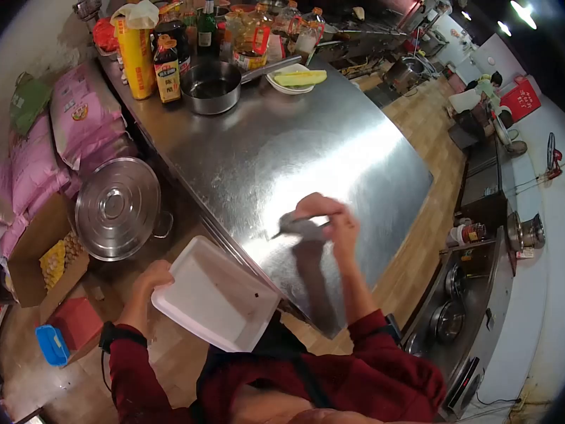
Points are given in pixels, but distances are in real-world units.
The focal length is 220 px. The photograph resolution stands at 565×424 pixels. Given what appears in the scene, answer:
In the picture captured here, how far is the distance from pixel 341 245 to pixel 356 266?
5.2cm

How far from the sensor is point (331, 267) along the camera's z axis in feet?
1.693

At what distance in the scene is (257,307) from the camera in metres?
0.635

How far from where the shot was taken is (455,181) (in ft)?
7.093

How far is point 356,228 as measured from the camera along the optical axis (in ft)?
1.392

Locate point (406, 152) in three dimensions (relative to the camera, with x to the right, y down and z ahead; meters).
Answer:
(0.500, -0.242, 0.751)

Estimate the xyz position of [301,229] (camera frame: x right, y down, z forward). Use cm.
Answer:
(4.7, 4.3, 52.9)

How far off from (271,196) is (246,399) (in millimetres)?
435

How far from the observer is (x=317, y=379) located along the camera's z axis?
193mm

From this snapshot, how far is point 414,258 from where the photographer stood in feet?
5.270

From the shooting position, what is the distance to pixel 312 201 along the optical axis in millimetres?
461

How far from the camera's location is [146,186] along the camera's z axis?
29.47 inches

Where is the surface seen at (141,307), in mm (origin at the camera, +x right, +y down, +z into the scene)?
(-302, 203, 362)

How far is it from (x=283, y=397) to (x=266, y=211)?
1.311 ft

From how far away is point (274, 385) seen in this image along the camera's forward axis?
0.202 m
